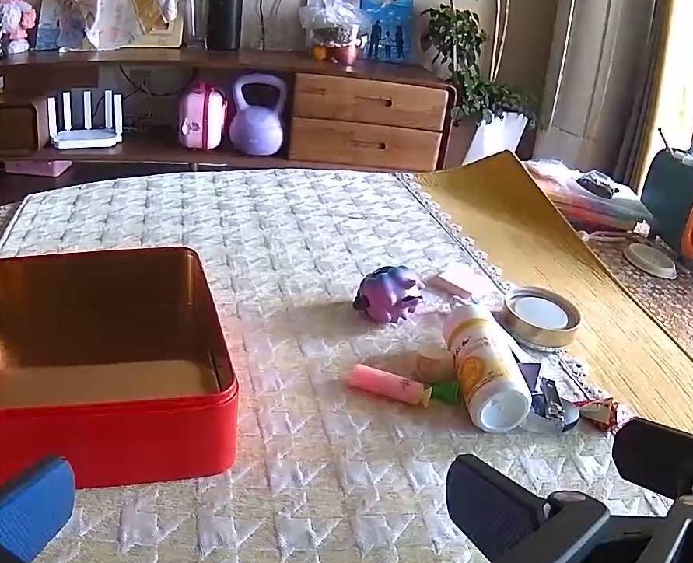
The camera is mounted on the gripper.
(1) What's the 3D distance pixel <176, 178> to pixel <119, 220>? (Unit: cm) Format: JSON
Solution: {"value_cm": 14.1}
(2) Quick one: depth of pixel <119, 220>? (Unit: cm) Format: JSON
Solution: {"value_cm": 61.7}
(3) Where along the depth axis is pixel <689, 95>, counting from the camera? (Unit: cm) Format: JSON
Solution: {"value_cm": 158.6}
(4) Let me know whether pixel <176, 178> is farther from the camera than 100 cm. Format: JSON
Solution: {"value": false}
